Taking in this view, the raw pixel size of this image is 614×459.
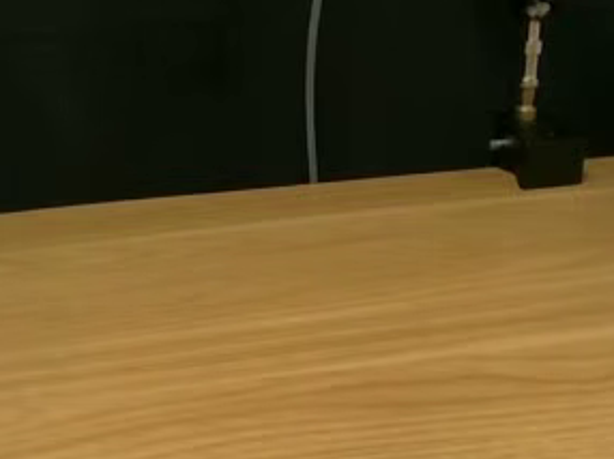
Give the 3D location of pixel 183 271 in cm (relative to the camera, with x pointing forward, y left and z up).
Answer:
(50.4, 7.5, -2.6)

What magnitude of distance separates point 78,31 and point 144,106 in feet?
0.250

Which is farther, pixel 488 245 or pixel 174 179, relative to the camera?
pixel 174 179

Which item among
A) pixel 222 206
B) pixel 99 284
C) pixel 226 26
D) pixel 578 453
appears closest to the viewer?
pixel 578 453

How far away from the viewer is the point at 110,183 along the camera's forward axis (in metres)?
0.716

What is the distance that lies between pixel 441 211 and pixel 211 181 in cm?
23.3

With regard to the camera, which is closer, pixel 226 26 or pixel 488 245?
pixel 488 245

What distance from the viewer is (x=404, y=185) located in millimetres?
619

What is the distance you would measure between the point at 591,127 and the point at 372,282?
0.409 m

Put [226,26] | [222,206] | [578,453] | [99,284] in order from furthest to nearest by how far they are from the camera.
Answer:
[226,26], [222,206], [99,284], [578,453]

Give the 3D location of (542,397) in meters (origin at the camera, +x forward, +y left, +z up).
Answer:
(0.375, -0.105, -0.076)

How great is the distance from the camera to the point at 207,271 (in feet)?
1.649

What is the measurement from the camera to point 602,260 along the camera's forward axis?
49.8cm

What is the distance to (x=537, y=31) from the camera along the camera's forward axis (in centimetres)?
61.7

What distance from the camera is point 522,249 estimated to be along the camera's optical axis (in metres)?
0.517

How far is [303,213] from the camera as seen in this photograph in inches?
22.79

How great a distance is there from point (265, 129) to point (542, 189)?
9.33 inches

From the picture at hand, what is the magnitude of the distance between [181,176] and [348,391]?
0.381 metres

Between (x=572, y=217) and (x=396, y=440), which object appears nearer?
(x=396, y=440)

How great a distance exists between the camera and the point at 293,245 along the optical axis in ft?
1.743

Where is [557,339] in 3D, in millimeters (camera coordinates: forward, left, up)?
(419, -124, -55)

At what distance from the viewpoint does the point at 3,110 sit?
2.225 ft

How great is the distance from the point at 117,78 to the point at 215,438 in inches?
16.05
